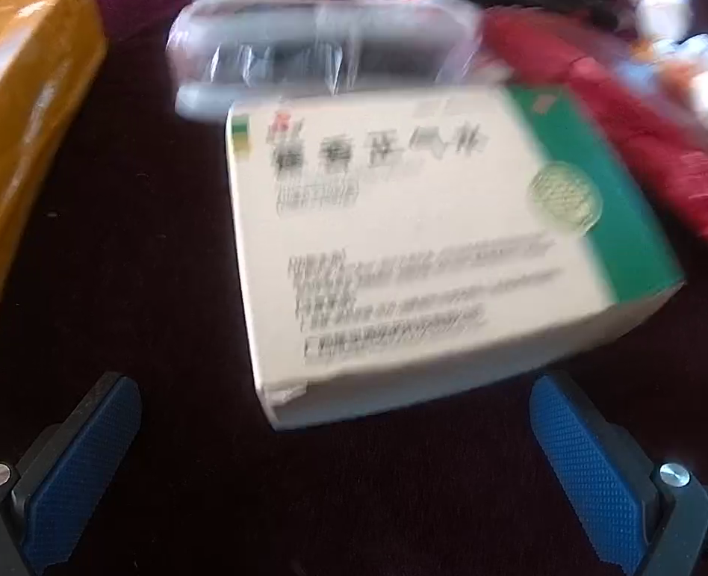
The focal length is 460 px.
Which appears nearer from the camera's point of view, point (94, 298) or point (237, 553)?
point (237, 553)

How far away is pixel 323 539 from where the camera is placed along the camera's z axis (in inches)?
4.03

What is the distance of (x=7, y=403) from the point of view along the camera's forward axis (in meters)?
0.11

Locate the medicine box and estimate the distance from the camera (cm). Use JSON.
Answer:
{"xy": [434, 256], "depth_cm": 8.0}

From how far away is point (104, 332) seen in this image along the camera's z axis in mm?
120

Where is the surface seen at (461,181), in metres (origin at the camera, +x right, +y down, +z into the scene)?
(0.022, -0.021, 0.088)

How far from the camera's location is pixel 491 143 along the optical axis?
3.68 inches

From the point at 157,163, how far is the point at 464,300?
0.398 ft

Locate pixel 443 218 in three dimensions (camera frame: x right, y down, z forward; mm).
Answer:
(17, -13, 84)

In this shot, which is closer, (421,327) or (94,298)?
(421,327)

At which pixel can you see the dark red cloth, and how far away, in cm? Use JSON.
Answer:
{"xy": [196, 263], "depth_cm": 13.2}

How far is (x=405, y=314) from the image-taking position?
76 millimetres

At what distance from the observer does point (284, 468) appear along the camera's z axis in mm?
110

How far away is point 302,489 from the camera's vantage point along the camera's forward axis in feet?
0.35

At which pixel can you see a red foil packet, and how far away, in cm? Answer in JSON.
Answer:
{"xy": [658, 144], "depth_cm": 12.3}

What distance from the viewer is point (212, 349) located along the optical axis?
0.398 ft

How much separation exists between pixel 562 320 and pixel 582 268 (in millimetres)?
12

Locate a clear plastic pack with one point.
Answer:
(323, 39)

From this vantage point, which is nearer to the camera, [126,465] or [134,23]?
[126,465]

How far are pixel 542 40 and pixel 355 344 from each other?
0.435 ft

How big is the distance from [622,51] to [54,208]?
8.98 inches
